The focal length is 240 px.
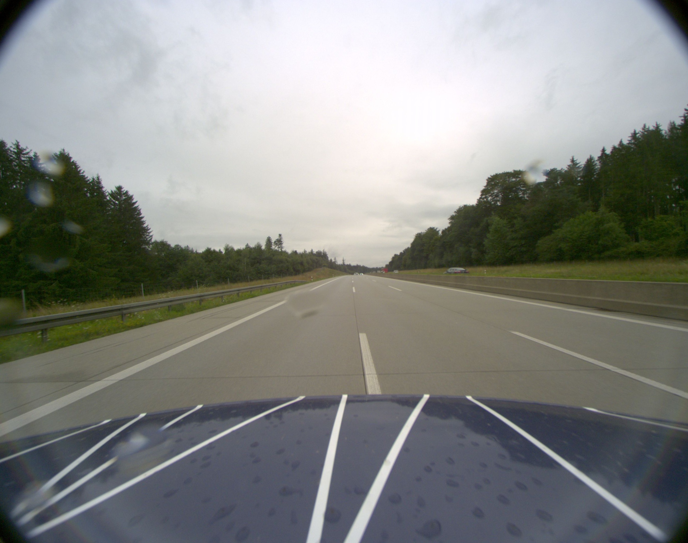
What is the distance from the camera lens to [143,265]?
5702 cm

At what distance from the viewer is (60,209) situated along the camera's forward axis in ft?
131

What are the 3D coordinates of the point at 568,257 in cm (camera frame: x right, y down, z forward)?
(4288, -322, 4639)

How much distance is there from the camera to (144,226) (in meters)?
59.8

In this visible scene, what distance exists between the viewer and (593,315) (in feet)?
25.5

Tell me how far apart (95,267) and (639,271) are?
7537 centimetres

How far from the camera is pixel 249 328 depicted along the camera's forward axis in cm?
753

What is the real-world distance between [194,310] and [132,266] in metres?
59.3

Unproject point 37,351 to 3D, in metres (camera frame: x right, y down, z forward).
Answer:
(-7.14, 1.79, 5.60)

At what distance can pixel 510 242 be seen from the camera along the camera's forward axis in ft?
200

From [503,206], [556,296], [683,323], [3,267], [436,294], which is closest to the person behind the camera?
[683,323]

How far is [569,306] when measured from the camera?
9.62 metres

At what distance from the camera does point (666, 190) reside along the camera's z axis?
155ft

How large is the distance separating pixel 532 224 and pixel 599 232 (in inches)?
816

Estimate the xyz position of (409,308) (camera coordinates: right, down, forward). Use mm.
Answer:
(2723, 1467, 10332)

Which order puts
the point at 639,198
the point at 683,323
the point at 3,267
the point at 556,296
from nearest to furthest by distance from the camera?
the point at 683,323, the point at 556,296, the point at 3,267, the point at 639,198

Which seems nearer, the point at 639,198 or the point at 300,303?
the point at 300,303

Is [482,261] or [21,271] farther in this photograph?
[482,261]

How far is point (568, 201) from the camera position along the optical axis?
1920 inches

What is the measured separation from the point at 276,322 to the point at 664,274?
119 feet

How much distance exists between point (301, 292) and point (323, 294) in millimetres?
4010

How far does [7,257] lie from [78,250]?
724 centimetres

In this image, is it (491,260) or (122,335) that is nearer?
(122,335)
